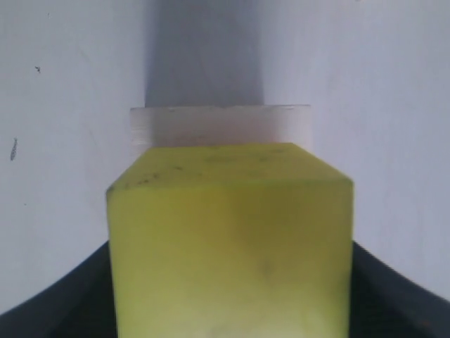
Is the yellow cube less than 30 mm away from the gripper tips or not? Return JSON. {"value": false}
